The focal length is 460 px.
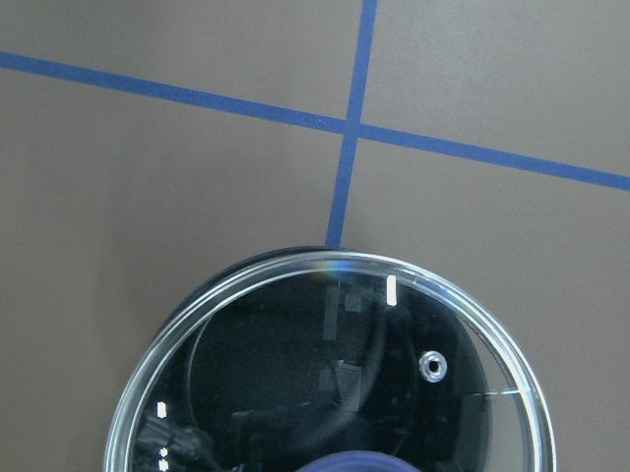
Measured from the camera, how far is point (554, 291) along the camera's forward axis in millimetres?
321

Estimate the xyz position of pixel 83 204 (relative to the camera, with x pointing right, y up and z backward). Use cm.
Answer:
(-14.9, 2.2, -29.3)

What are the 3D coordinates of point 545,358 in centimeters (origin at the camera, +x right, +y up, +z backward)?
(16.1, -8.4, -31.8)

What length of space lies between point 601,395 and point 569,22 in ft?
0.887

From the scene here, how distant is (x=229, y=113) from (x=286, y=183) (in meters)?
0.060

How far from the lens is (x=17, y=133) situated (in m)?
0.291

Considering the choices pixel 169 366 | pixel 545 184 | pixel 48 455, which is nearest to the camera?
pixel 169 366

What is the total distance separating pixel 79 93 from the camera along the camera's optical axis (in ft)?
0.970

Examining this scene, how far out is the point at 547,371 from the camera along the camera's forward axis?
0.318m

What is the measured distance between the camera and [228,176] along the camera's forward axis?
0.303m

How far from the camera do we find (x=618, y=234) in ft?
1.076

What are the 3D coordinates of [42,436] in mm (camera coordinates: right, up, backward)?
(-170, -124, -283)

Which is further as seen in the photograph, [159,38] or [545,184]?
[545,184]

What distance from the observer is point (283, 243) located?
0.999ft

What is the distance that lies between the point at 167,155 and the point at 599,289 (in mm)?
314

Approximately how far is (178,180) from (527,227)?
0.242 meters

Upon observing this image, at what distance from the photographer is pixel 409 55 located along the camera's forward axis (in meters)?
0.319

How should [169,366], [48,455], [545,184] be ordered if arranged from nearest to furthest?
[169,366]
[48,455]
[545,184]

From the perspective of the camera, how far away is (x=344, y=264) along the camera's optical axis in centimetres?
21.9

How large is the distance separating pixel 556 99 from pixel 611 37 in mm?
66

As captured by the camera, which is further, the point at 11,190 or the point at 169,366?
the point at 11,190

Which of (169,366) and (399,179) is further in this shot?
(399,179)

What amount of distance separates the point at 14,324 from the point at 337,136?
240 mm
